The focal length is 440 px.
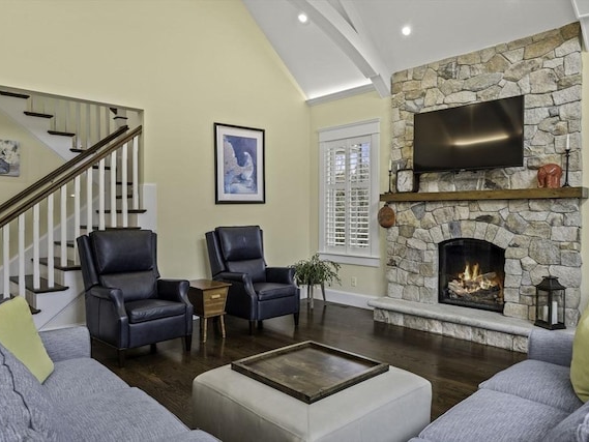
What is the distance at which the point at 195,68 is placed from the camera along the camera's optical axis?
537cm

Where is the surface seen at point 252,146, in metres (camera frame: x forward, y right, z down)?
(5.93, -0.57, -1.00)

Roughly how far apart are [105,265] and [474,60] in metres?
4.33

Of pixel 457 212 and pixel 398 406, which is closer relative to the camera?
pixel 398 406

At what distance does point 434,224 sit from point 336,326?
163cm

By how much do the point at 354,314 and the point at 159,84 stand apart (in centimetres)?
360

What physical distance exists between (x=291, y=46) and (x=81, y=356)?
480 centimetres

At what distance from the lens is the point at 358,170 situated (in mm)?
5984

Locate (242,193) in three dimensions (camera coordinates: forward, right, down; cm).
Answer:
(585, -68, -37)

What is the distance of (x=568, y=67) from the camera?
4073 mm

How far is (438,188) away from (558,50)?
5.84 ft

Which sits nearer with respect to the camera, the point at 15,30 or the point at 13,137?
the point at 15,30

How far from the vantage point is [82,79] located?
14.9 ft

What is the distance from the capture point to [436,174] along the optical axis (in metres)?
5.10

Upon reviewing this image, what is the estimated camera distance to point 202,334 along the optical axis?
4.45 m

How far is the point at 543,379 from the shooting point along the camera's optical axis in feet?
6.84

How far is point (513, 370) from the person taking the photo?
2.25 m

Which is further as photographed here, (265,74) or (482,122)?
(265,74)

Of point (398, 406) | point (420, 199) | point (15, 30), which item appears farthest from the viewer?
point (420, 199)

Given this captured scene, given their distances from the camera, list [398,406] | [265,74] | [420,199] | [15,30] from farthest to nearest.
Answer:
[265,74] > [420,199] > [15,30] > [398,406]

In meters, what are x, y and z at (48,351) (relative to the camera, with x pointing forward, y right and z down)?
(2.45, -1.35, 0.72)

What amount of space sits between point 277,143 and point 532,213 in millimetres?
3406

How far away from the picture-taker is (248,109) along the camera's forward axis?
5900 mm
